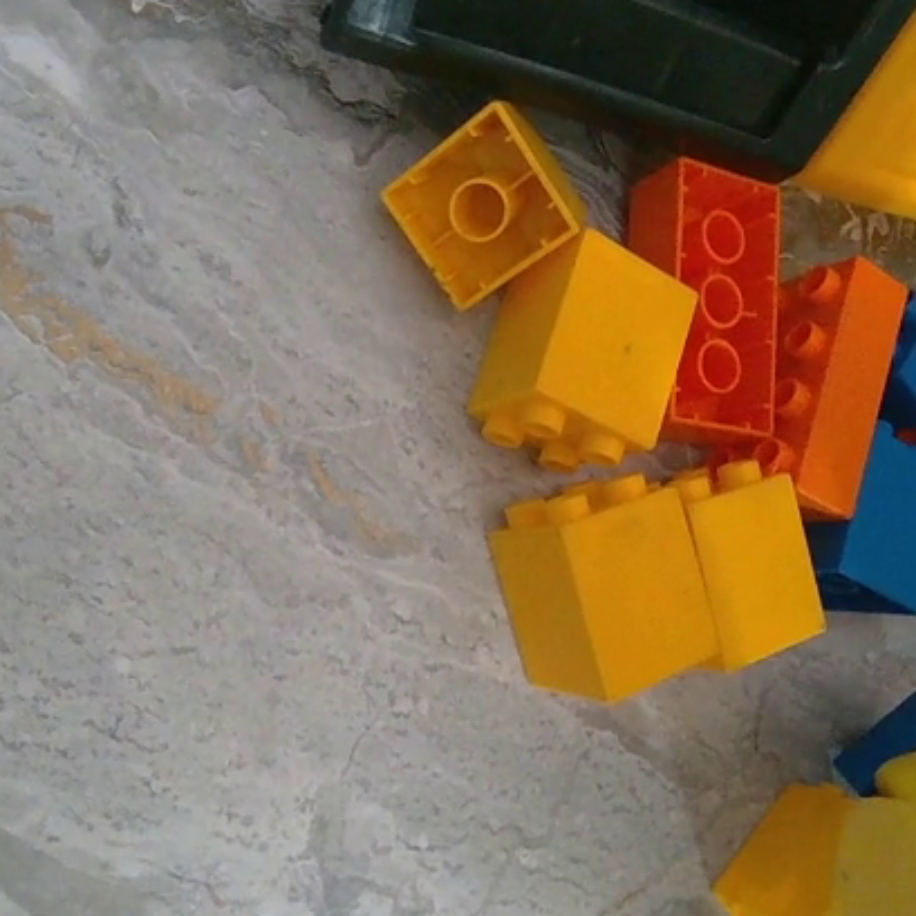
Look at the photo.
the bigger yellow block @ (746, 527) sideways distance from gripper	Right by 79 millimetres
camera-to-blue brick @ (876, 561) distance	212 millimetres
gripper translation to the yellow brick @ (587, 339)	Right by 40 millimetres, up by 27 millimetres, forward by 113 millimetres
